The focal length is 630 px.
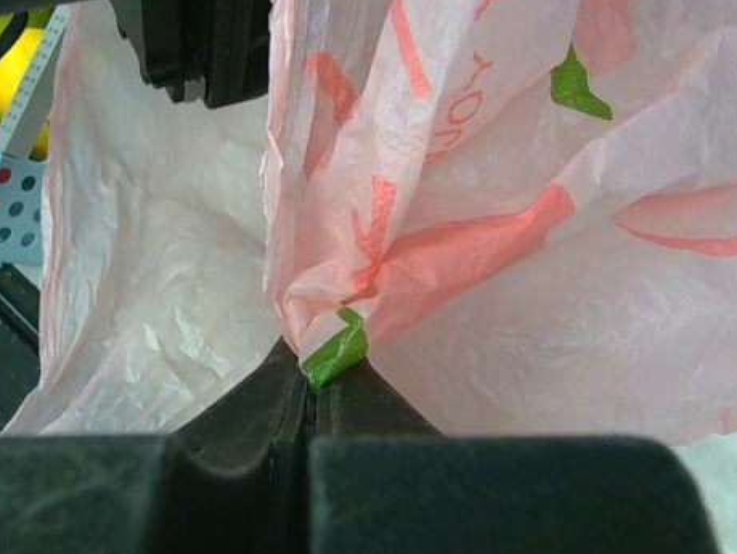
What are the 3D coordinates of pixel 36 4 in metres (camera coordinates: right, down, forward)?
(-0.083, -0.068, 0.149)

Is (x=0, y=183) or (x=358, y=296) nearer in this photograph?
(x=358, y=296)

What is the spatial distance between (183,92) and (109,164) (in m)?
0.055

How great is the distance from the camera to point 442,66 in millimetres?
108

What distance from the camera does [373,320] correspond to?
110 mm

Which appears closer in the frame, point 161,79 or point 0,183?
point 161,79

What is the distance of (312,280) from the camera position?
11.4 centimetres

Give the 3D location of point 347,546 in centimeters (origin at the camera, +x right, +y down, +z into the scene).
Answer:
(-0.1, 1.3, 3.2)

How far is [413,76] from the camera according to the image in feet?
0.362

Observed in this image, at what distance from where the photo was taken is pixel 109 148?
21.9 centimetres

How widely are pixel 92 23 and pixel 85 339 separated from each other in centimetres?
10.8

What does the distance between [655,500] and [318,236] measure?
90 mm

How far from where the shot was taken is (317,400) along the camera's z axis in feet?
0.310

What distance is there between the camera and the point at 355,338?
108mm

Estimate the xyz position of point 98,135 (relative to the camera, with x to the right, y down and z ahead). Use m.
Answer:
(-0.095, -0.050, 0.216)

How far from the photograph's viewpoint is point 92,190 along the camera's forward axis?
0.706 ft

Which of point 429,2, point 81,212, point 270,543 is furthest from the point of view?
point 81,212

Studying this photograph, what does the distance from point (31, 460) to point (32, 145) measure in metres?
0.316

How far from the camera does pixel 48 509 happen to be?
3.2 centimetres

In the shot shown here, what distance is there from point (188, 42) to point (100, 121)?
0.195ft

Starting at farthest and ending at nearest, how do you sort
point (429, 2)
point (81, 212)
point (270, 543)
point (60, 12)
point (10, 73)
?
point (10, 73)
point (60, 12)
point (81, 212)
point (429, 2)
point (270, 543)

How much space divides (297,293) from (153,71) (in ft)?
0.315

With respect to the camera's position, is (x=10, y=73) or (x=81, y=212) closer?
(x=81, y=212)
